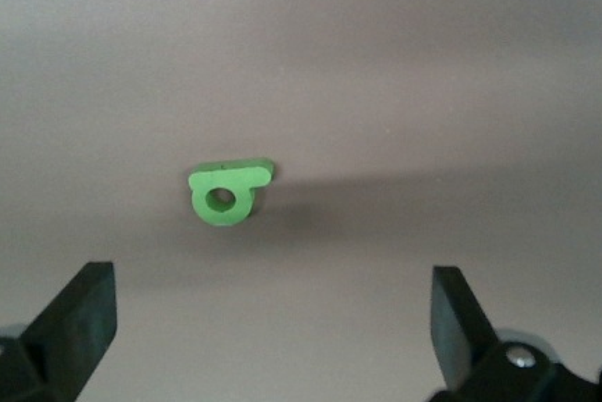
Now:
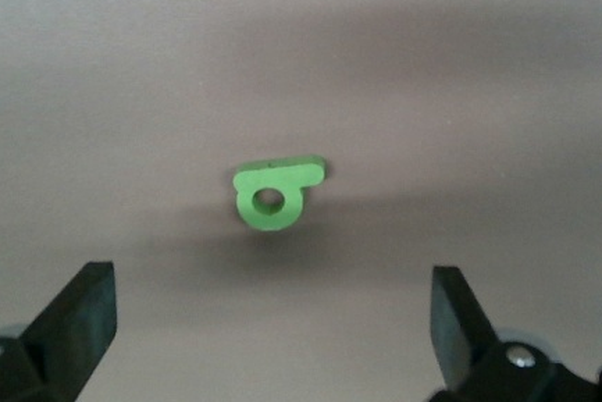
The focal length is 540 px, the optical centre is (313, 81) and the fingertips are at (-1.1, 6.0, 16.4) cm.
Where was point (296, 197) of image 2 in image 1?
[245, 196]
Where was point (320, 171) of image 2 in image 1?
[267, 174]
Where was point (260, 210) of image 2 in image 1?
[214, 207]
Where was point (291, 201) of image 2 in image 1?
[241, 200]
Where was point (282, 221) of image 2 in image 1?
[234, 218]
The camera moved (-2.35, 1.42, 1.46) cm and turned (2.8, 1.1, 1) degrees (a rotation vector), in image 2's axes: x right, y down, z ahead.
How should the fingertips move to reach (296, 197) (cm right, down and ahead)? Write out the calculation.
Match in image 1: (245, 196)
Lens distortion: small
Without the rotation = (245, 196) rotated by (-2.8, -1.1, -1) degrees = (236, 226)
Disparity in x = 236 - 296 = -60 px
Pixels from centre = 236 - 313 = -77 px
Depth = (focal length * move right - pixels from centre * move ahead) / disparity = (540 * (-2.35) - (-77) * 1.46) / (-60) = (-1269 - (-112.42)) / (-60) = -1156.58 / (-60) = 19.3 cm
Right of the camera = (x - centre x) * depth / focal length = (296 - 313) * 19.3 / 540 = -0.6 cm
Down from the camera = (y - centre y) * depth / focal length = (197 - 81) * 19.3 / 540 = 4.1 cm
Offset = (right, down, depth) - fingertips = (-0.6, 4.1, 19.3) - (-1.1, 6.0, 16.4) = (0.5, -1.9, 2.9) cm
Between the fingers? no
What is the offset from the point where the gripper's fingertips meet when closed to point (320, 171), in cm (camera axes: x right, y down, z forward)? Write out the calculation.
Match in image 1: (267, 174)
Lens distortion: small
Without the rotation = (267, 174) rotated by (-2.8, -1.1, -1) degrees = (258, 203)
Disparity in x = 258 - 320 = -62 px
Pixels from centre = 258 - 313 = -55 px
Depth = (focal length * move right - pixels from centre * move ahead) / disparity = (540 * (-2.35) - (-55) * 1.46) / (-62) = (-1269 - (-80.3)) / (-62) = -1188.7 / (-62) = 19.2 cm
Right of the camera = (x - centre x) * depth / focal length = (320 - 313) * 19.2 / 540 = 0.2 cm
Down from the camera = (y - centre y) * depth / focal length = (171 - 81) * 19.2 / 540 = 3.2 cm
Offset = (right, down, depth) - fingertips = (0.2, 3.2, 19.2) - (-1.1, 6.0, 16.4) = (1.3, -2.8, 2.8) cm
Between the fingers? no
